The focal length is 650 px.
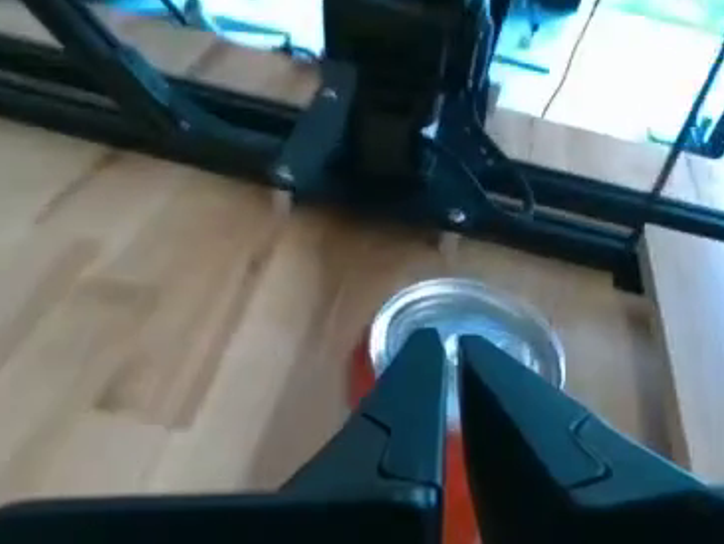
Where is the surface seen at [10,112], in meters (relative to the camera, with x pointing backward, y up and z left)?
(-0.425, 0.104, 0.227)

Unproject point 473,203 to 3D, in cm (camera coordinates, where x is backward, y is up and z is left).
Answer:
(-39.1, 4.2, -6.9)

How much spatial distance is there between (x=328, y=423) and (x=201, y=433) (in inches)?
2.18

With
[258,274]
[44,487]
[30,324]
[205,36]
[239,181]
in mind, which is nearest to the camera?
[44,487]

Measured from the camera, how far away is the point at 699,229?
0.424 m

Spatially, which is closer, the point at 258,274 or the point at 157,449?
the point at 157,449

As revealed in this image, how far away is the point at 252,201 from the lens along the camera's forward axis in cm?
40.4

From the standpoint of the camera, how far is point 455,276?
1.242 ft

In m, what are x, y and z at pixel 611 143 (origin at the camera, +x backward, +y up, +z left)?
(-0.522, 0.107, -0.209)

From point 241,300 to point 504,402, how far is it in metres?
0.279

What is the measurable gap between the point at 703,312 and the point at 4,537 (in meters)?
0.344

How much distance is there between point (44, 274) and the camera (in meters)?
0.337

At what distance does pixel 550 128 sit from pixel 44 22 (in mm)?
373

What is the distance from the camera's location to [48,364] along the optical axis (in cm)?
30.0

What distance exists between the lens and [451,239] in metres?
0.389

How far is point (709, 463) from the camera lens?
0.253 m

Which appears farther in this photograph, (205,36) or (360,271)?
(205,36)

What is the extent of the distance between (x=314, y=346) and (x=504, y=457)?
259 millimetres

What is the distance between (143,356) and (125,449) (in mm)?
49

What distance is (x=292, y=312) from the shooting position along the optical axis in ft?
1.124

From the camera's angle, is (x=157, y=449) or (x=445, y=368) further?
(x=157, y=449)

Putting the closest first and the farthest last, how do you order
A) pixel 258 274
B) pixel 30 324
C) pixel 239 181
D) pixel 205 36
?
1. pixel 30 324
2. pixel 258 274
3. pixel 239 181
4. pixel 205 36

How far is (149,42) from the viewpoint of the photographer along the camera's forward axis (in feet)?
1.750
